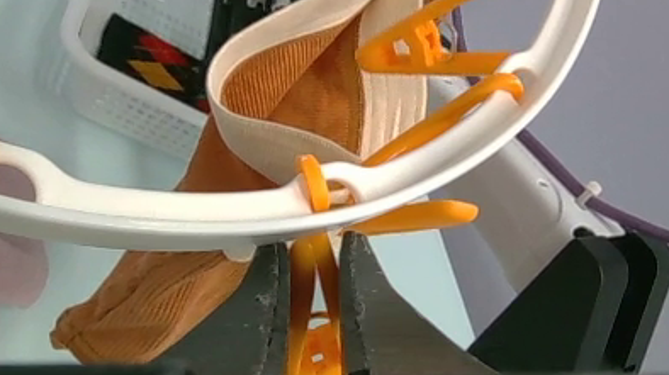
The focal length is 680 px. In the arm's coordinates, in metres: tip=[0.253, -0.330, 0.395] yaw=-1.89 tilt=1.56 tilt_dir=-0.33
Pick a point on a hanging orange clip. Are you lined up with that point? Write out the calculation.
Hanging orange clip: pixel (318, 347)
Going straight down, the gripper lands at: (316, 257)
Offset right in the image ~ 0.007 m
Offset up in the image ~ -0.017 m
Image right, in the arm's axes = (cos(yaw), sin(yaw)) = (cos(-1.89), sin(-1.89)) = (-0.314, -0.949)
Image up, in the arm's axes = (-sin(yaw), cos(yaw)) = (0.949, -0.314)
Move = offset right * image right + offset up * image up = 0.007 * (-0.314, -0.949) + (-0.017) * (0.949, -0.314) = (-0.018, -0.001) m
Goal = tip + move = (0.253, -0.330) + (-0.018, -0.001) = (0.235, -0.331) m
Length of the move = sqrt((-0.018)**2 + (-0.001)**2) = 0.018 m
Lined up (within 0.02 m)? 0.018 < 0.02, so yes
